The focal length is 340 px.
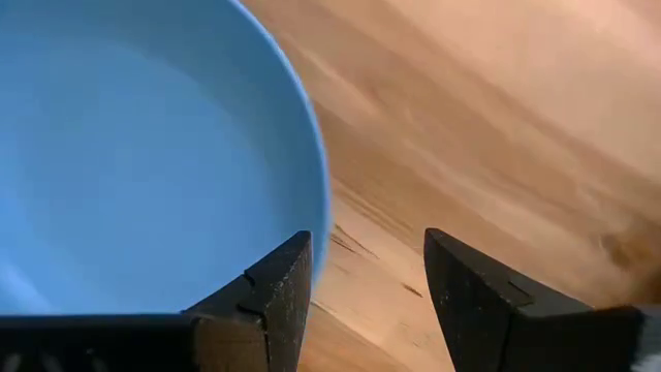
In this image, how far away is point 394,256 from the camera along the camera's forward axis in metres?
0.17

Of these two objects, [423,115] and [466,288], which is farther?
[423,115]

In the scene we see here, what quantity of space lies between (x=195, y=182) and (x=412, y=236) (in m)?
0.12

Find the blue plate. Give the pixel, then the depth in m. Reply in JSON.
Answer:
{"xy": [134, 164], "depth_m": 0.179}

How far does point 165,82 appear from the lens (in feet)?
0.55

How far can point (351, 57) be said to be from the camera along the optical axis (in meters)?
0.15

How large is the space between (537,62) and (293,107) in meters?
0.11

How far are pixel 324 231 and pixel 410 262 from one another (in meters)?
0.05

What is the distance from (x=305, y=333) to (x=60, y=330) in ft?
0.55

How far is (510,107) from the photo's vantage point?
14.8 cm

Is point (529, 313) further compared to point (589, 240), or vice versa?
point (589, 240)

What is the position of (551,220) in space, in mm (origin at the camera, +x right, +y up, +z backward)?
(99, -16, -155)

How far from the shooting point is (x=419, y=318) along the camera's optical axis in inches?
6.91

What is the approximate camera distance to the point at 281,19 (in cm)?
15.3

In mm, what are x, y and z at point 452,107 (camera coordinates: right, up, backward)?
(52, 35, -151)

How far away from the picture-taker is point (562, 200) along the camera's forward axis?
153mm

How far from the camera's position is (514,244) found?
16.0 centimetres

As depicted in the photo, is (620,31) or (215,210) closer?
(620,31)
